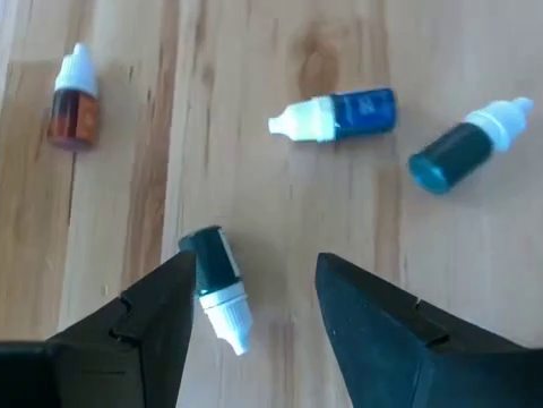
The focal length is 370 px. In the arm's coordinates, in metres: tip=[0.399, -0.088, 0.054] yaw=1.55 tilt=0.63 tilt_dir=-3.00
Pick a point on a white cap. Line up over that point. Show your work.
White cap: at (501, 118)
Spot straight below the gripper: (265, 281)
Offset right in the picture ≈ 0.088 m
Offset up in the picture ≈ 0.055 m
Picture right, in the arm's axes = (cos(yaw), sin(yaw)) = (cos(1.55), sin(1.55)) = (0.021, 1.000)
Picture up, in the arm's axes = (-sin(yaw), cos(yaw)) = (-1.000, 0.021)
Move = offset right * picture right + offset up * picture up = 0.088 * (0.021, 1.000) + 0.055 * (-1.000, 0.021) = (-0.053, 0.089) m
New position = tip + move = (0.399, -0.088) + (-0.053, 0.089) = (0.346, 0.001) m
Length of the move = sqrt((-0.053)^2 + 0.089^2) = 0.104 m
Lined up already (within 0.02 m)? 0.104 >= 0.02, so no
